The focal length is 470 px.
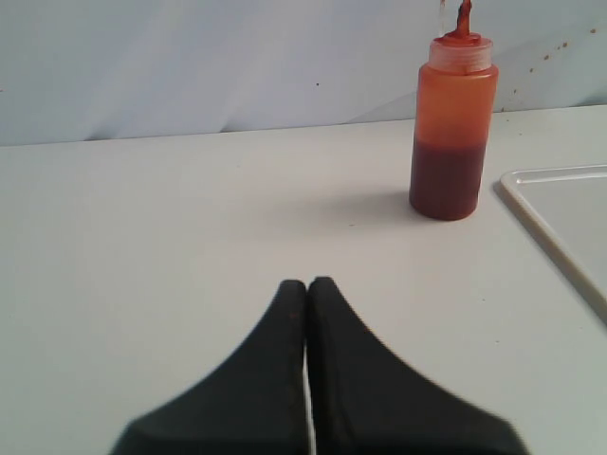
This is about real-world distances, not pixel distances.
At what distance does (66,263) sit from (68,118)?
0.298m

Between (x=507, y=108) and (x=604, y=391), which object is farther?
(x=507, y=108)

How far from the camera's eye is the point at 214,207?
50.4 cm

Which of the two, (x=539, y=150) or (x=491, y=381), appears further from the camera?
(x=539, y=150)

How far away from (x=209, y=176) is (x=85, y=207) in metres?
0.139

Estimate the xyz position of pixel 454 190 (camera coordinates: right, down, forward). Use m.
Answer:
(0.147, -0.016, 0.449)

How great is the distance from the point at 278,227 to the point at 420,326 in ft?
0.576

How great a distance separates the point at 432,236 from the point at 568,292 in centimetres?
11.9

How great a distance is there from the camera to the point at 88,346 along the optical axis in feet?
1.139

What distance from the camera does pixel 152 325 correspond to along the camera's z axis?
36.0 centimetres

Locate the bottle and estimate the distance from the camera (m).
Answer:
[453, 133], 0.422 m

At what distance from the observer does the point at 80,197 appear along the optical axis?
1.756ft

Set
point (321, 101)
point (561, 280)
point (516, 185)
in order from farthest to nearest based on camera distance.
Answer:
point (321, 101) → point (516, 185) → point (561, 280)

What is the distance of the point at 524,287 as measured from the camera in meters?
0.375

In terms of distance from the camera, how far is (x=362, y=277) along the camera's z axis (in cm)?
39.4

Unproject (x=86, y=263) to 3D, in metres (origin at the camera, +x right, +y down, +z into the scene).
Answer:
(-0.197, 0.052, 0.432)

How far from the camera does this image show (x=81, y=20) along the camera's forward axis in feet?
1.912

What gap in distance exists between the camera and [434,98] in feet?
1.366
